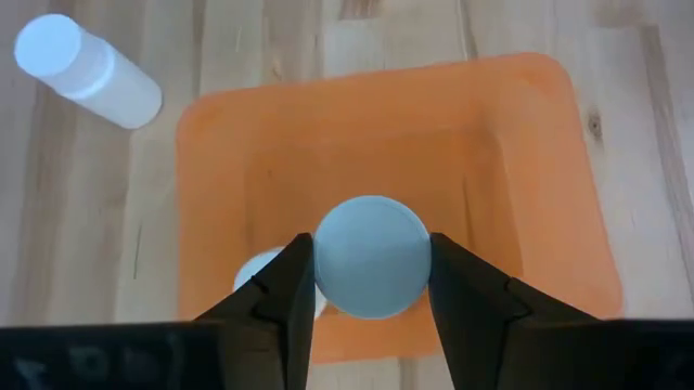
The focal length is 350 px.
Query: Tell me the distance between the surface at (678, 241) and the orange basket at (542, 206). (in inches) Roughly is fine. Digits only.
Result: 3
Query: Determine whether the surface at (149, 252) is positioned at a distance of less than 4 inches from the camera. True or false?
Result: false
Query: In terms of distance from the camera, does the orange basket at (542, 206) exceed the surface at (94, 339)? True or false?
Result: true
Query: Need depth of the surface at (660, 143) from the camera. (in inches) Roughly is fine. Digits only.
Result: 9
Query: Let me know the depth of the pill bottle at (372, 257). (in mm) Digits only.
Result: 107
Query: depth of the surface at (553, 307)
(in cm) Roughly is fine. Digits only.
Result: 6
